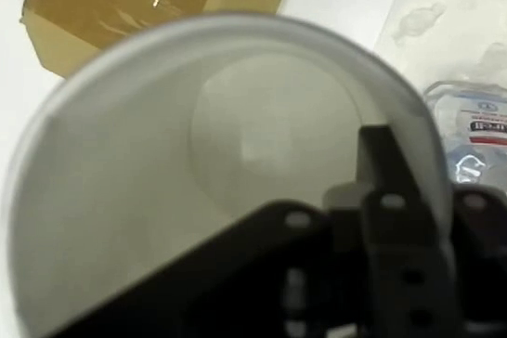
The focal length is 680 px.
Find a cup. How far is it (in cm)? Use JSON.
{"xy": [201, 125], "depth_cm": 20.6}
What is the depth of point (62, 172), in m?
0.168
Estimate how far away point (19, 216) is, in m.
0.157
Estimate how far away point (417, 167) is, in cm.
14.5
